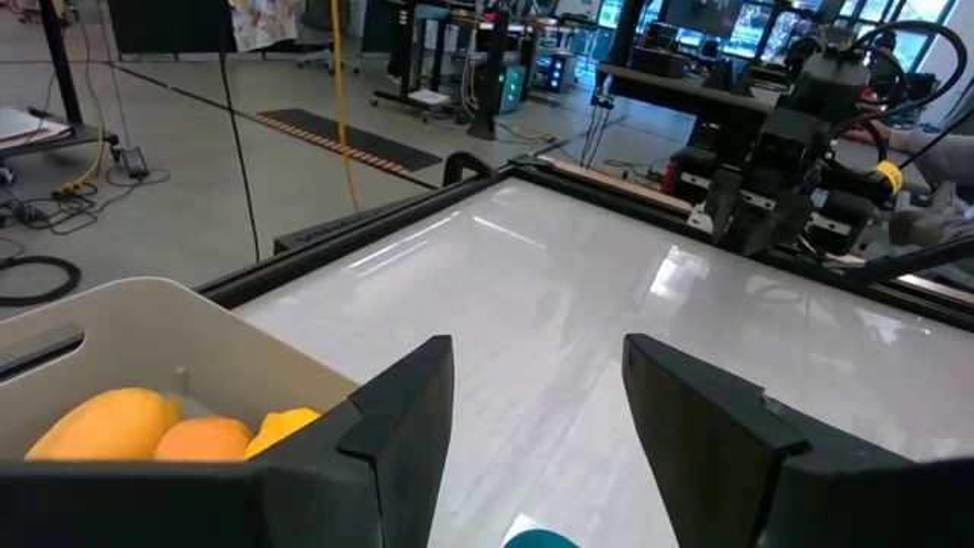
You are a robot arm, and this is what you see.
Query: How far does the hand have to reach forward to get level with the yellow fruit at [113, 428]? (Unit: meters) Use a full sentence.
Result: Measured along the approach axis, the fingertips are short of the yellow fruit at [113, 428] by 0.096m.
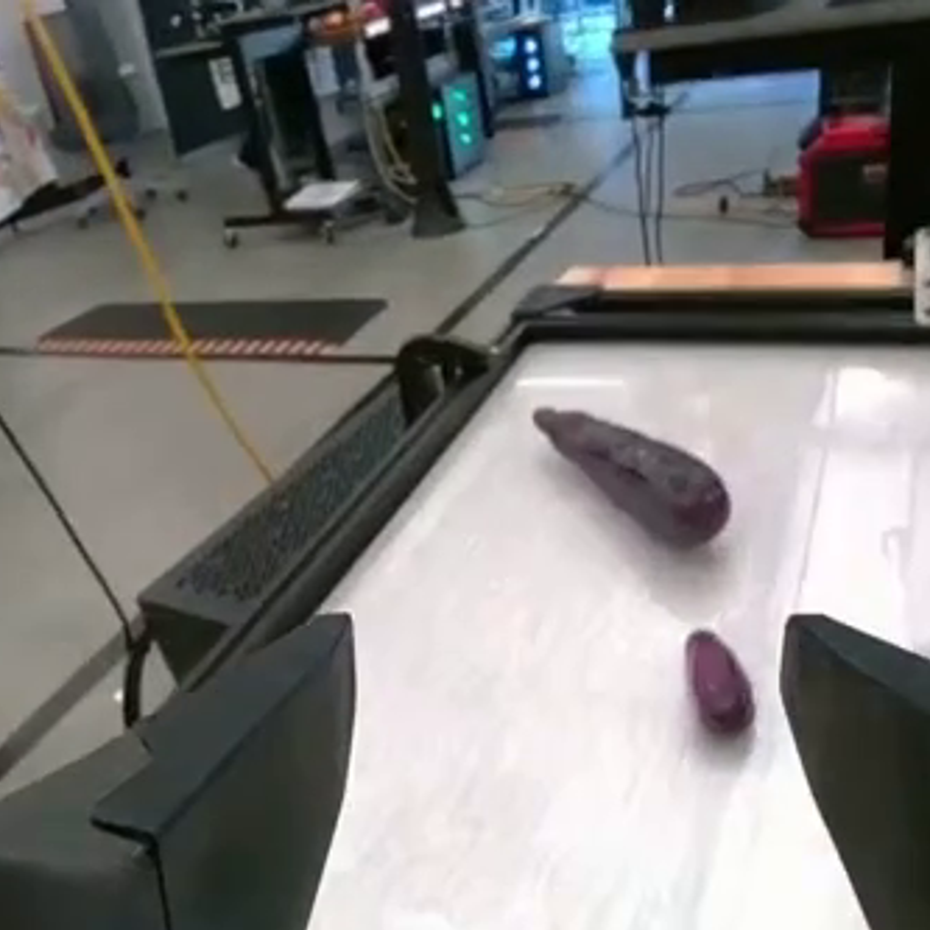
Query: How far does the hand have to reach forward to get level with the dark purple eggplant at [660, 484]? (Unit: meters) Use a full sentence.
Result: Measured along the approach axis, the fingertips are short of the dark purple eggplant at [660, 484] by 0.339m.
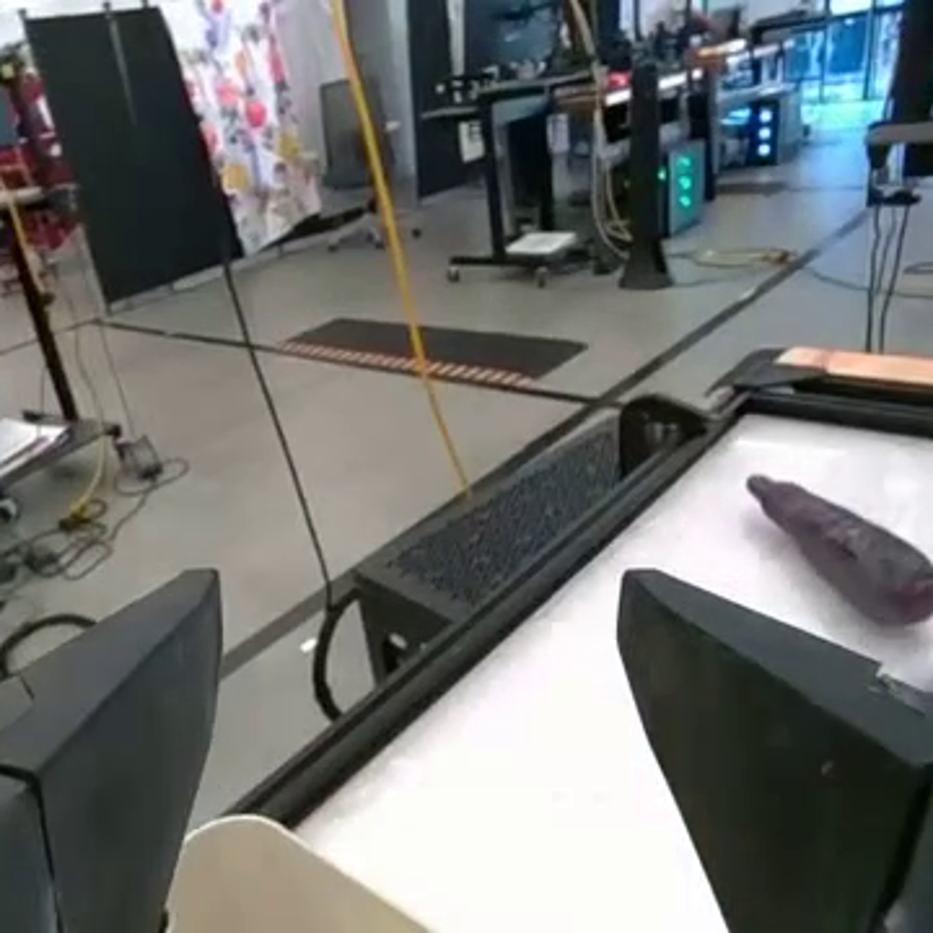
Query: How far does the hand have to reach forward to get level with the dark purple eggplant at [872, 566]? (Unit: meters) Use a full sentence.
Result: Measured along the approach axis, the fingertips are short of the dark purple eggplant at [872, 566] by 0.321m.
